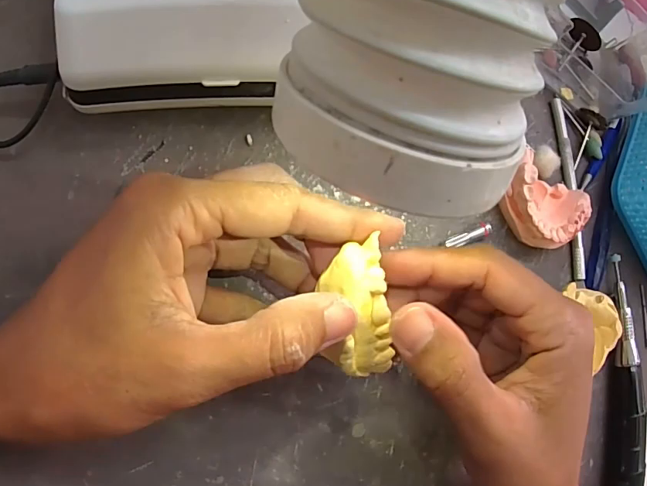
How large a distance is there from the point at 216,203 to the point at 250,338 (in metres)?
0.042

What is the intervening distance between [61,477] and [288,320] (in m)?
0.138

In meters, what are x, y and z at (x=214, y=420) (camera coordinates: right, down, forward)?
(-0.046, 0.078, 0.194)

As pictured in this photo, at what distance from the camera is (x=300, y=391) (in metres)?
0.208

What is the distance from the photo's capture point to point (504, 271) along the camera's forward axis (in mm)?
162

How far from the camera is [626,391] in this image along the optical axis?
0.821ft

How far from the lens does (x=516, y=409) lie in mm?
147

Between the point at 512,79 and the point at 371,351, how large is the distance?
4.32 inches

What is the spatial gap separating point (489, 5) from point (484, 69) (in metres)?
0.012

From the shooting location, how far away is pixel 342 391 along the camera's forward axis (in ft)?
0.700

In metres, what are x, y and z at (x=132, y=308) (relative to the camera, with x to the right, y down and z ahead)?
(-0.052, 0.018, 0.122)

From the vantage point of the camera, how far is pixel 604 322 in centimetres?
24.1

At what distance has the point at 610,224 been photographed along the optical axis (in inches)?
10.76

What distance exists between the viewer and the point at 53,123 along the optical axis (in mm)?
194

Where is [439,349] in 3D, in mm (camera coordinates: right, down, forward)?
(37, 33, 145)

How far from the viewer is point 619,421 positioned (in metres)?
0.250

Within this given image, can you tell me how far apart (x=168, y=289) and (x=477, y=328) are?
140 mm
